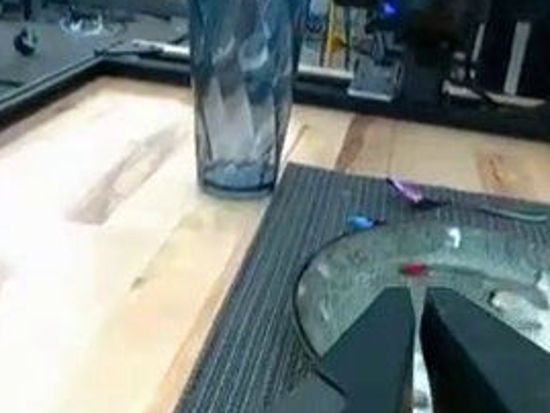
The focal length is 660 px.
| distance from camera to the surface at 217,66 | 481 mm |
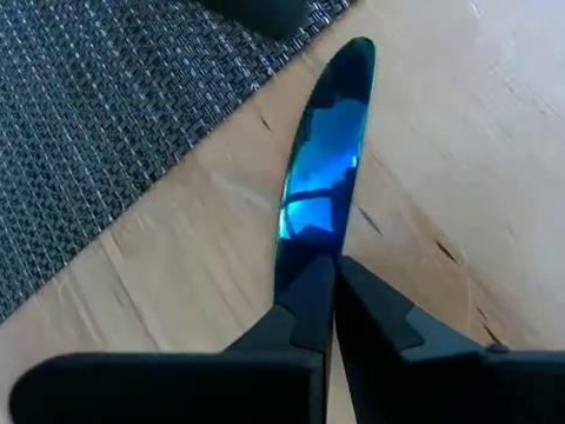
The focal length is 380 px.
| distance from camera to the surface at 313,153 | 113 mm |
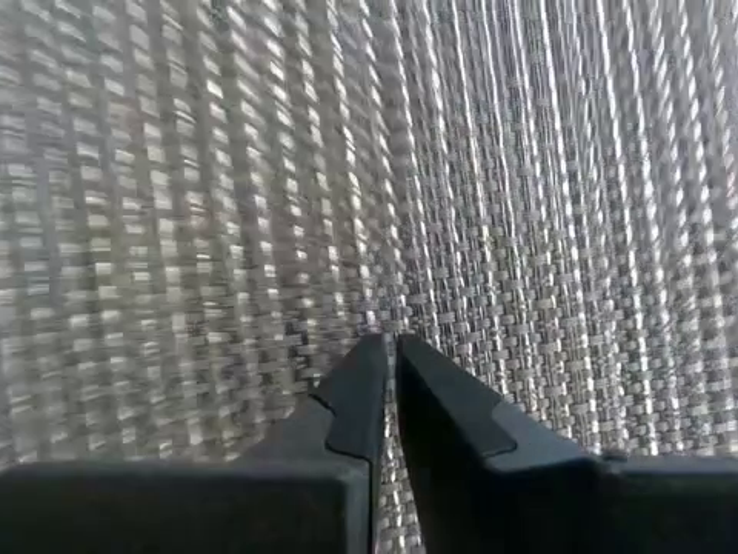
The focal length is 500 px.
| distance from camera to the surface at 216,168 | 116 mm |
